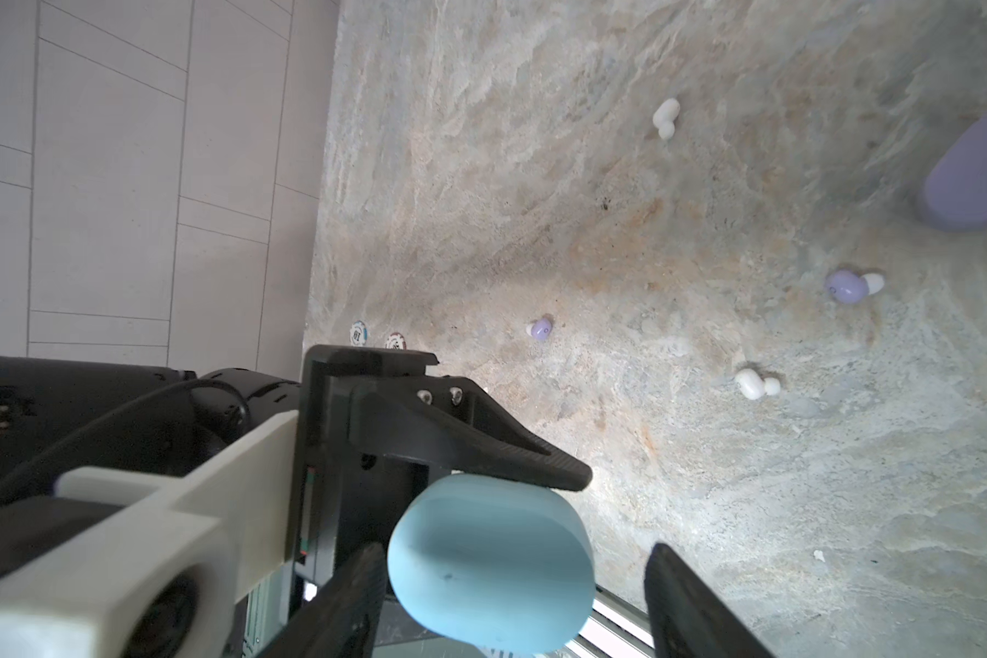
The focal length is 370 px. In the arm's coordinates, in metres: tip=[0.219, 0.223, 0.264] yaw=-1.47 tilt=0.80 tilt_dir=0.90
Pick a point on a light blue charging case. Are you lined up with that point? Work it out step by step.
Light blue charging case: at (489, 565)
Where the gripper would land, going straight down: (526, 550)
Error right in the image ≈ -0.009 m
Error up in the image ≈ -0.004 m
Image right, in the arm's axes = (cos(yaw), sin(yaw)) = (cos(-1.47), sin(-1.47)) = (0.101, -0.995)
Image up, in the arm's axes = (-sin(yaw), cos(yaw)) = (0.995, 0.101)
Move = error right × image right + error up × image up = -0.009 × (0.101, -0.995) + (-0.004) × (0.995, 0.101) = (-0.005, 0.009) m
New position = tip + move = (0.219, 0.223) + (-0.005, 0.009) = (0.214, 0.232) m
Length of the move = √((-0.005)² + 0.009²) = 0.010 m
Lined up (within 0.02 m)? 0.010 < 0.02, so yes
